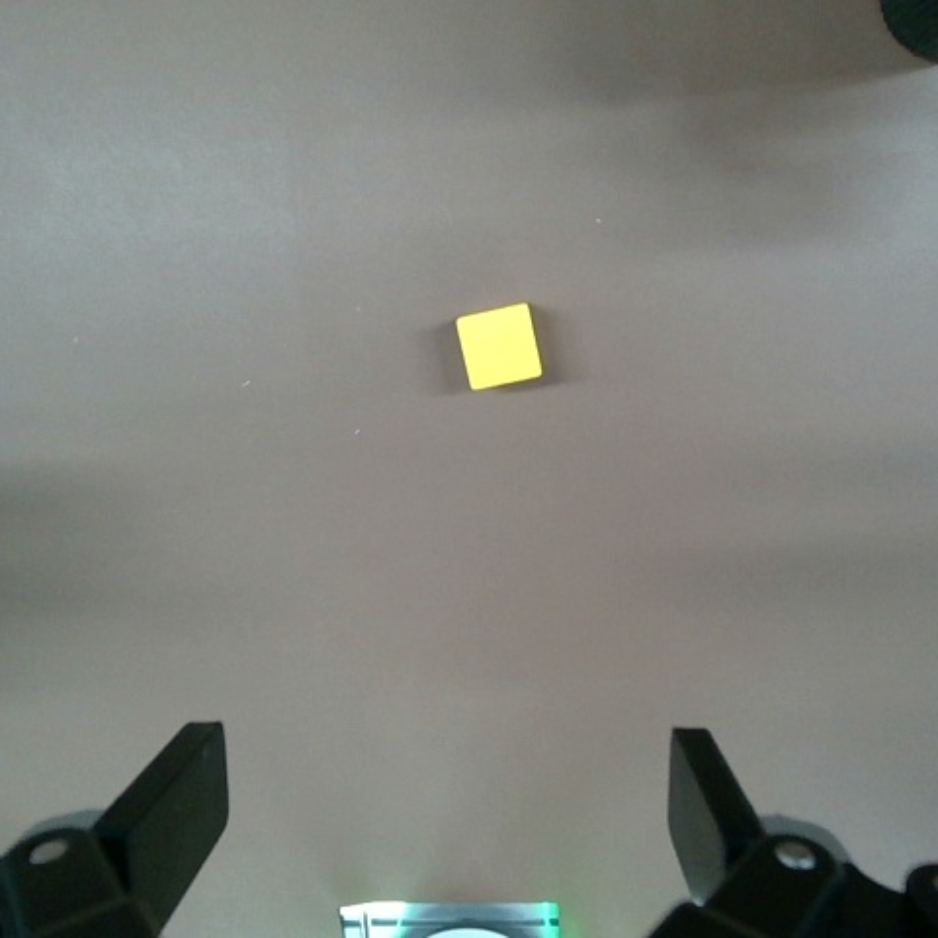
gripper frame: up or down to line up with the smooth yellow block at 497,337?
Up.
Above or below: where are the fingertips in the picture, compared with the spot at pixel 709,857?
Above.
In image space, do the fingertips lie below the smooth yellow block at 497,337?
Yes.
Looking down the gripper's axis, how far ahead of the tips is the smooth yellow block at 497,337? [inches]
Around 13.9 inches.
